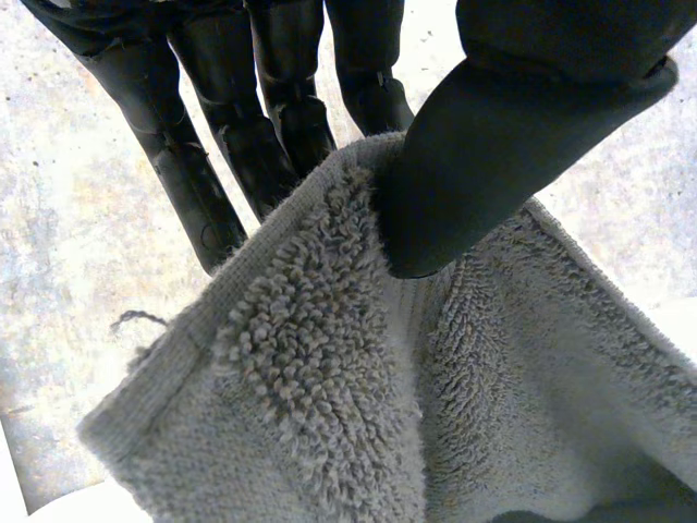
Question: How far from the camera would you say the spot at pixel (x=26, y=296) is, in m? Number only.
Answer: 0.604

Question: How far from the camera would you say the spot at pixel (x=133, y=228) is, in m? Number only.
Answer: 0.631

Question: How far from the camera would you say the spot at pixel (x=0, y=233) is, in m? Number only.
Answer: 0.596

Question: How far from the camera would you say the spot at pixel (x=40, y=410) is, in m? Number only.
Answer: 0.610

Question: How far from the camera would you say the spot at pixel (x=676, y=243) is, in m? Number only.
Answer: 0.838

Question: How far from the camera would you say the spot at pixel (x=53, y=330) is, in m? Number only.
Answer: 0.612

